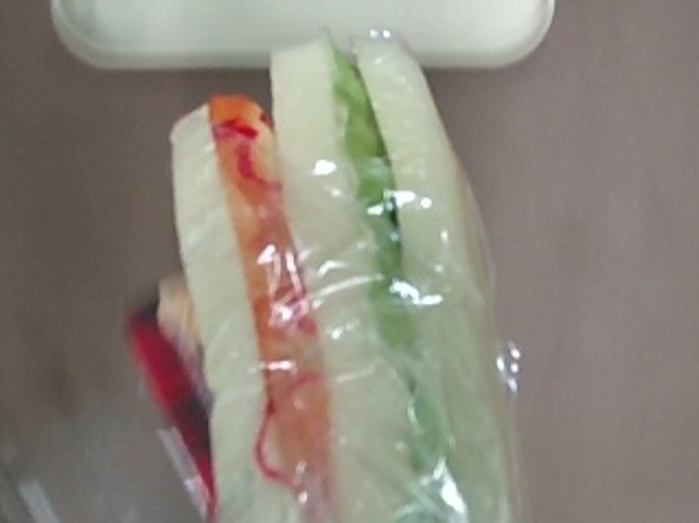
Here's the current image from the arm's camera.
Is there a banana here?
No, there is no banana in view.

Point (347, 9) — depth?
44.3 centimetres

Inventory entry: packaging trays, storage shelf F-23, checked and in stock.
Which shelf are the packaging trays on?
Shelf F-23.

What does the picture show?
It shows a plastic-wrapped sandwich with orange-red and green fillings on a brownish surface, with the edge of a pale object at the top.

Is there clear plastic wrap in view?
Yes, clear, shiny plastic wrap is visible.

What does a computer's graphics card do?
It processes and produces the images shown on the screen.

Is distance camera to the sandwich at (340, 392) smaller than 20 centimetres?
yes

